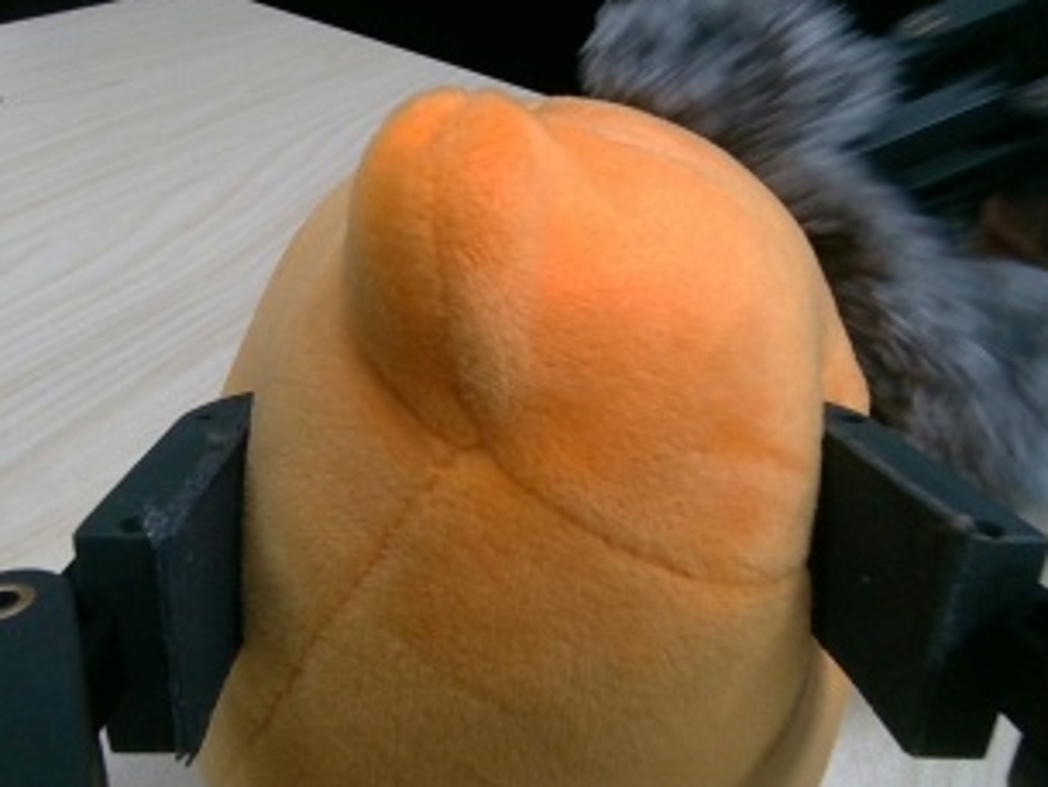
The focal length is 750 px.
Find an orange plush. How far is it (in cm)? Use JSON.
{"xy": [544, 366], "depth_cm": 7.0}
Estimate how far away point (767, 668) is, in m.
0.08
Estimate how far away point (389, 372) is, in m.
0.07
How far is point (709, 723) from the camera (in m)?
0.07
